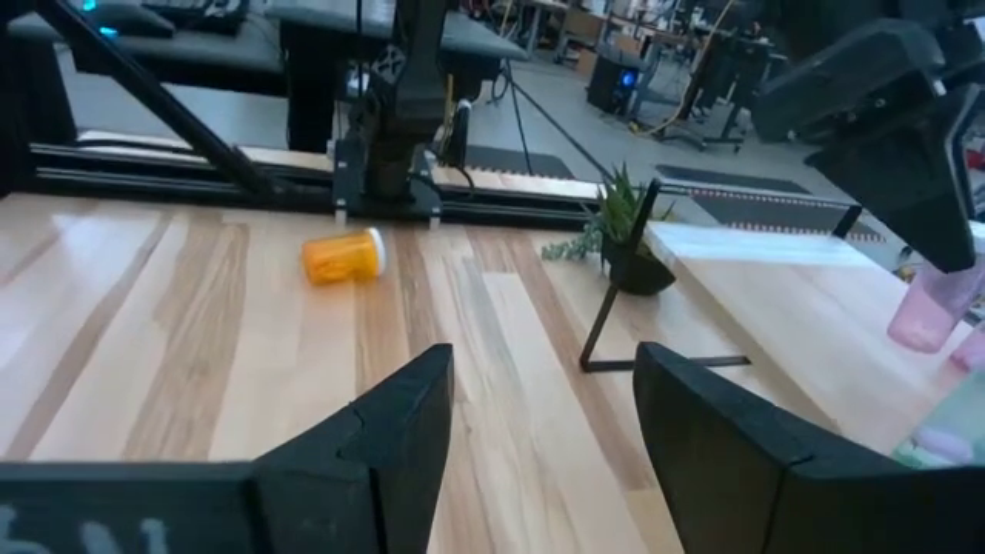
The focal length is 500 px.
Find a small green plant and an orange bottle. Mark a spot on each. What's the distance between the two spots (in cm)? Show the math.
Small green plant: at (621, 197), depth ≈ 53.3 cm
Orange bottle: at (340, 259), depth ≈ 46.8 cm
Gap across the image ≈ 28.6 cm
Depth gap = 53.3 − 46.8 = 6.5 cm
Total distance = √(gap across the image² + depth gap²) = √(28.6² + 6.5²) = 29.3 cm
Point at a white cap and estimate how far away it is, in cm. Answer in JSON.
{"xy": [374, 233], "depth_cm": 47.4}
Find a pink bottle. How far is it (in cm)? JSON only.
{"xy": [942, 293], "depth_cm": 23.5}
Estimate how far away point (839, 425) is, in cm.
22.0
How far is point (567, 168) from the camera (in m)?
3.290
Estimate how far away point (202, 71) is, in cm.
81.0
